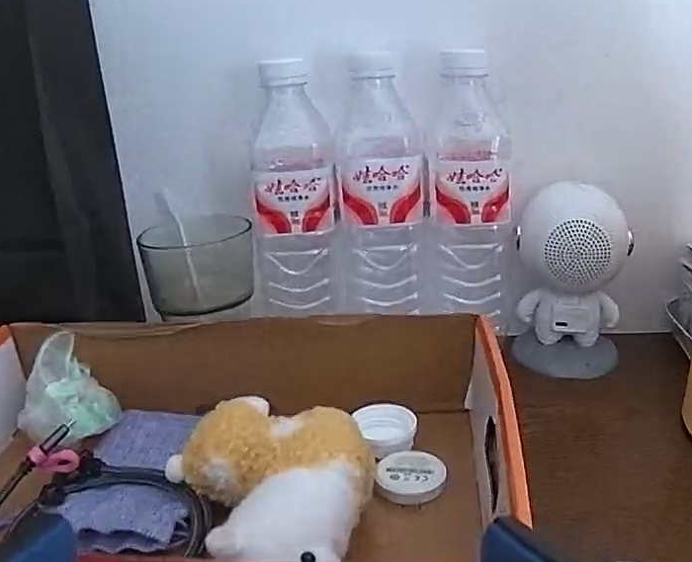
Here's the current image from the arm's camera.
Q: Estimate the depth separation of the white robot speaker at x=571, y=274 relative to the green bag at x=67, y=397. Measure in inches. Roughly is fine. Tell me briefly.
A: The white robot speaker at x=571, y=274 sits 3 in further back.
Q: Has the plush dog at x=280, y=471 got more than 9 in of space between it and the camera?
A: yes
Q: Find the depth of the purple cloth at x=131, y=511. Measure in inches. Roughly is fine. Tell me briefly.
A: The camera is 14 in from the purple cloth at x=131, y=511.
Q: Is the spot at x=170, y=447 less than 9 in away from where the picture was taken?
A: no
